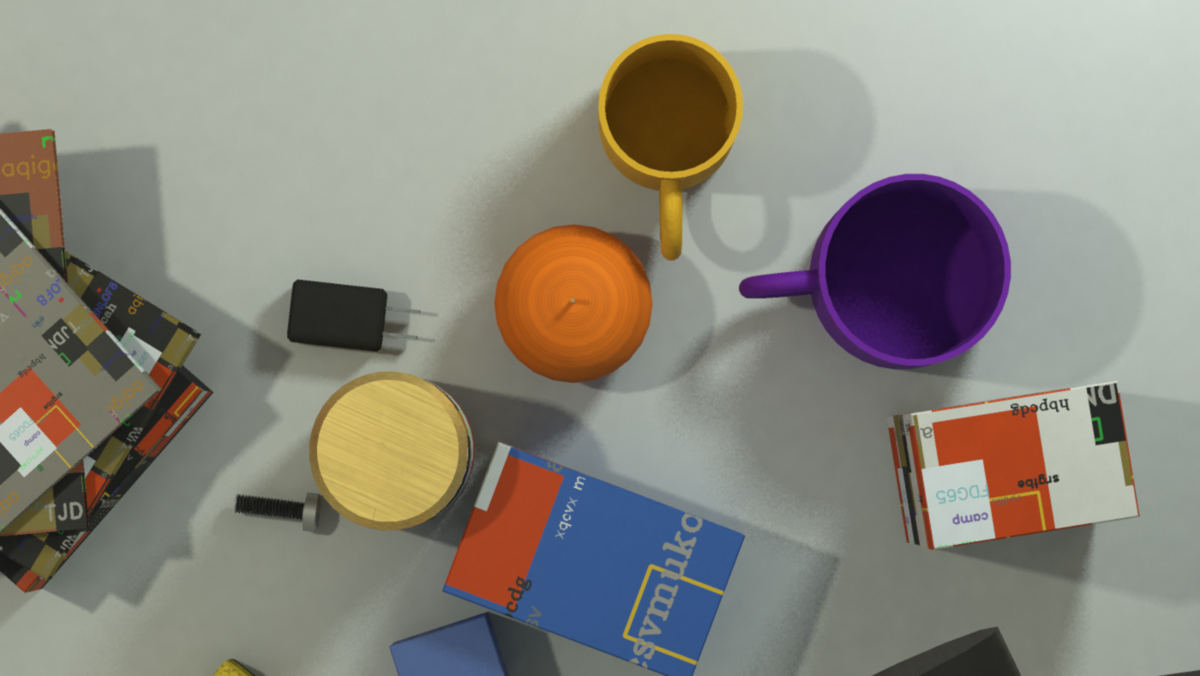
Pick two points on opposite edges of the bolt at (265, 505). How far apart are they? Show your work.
Real size ≈ 4.2 cm
Endpoints: (235, 501), (319, 513)
Apparent size = √((319 − 235)² + (513 − 501)²) = 85 px
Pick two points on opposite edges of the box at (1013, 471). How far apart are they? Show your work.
Real size ≈ 6.3 cm
Endpoints: (1002, 398), (1023, 534)
Apparent size = √((1023 − 1002)² + (534 − 398)²) = 138 px
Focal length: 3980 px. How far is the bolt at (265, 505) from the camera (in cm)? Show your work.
Depth = focal length × real size / apparent size = 3980 × 4.2 / 85 = 196.7 cm
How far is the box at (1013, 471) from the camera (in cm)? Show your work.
Depth = focal length × real size / apparent size = 3980 × 6.3 / 138 = 181.7 cm
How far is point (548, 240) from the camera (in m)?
1.91
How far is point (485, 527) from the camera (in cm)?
188.9
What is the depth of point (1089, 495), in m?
1.80
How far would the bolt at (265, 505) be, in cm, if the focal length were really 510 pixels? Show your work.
Depth = focal length × real size / apparent size = 510 × 4.2 / 85 = 25.2 cm
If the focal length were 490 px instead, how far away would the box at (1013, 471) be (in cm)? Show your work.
Depth = focal length × real size / apparent size = 490 × 6.3 / 138 = 22.4 cm
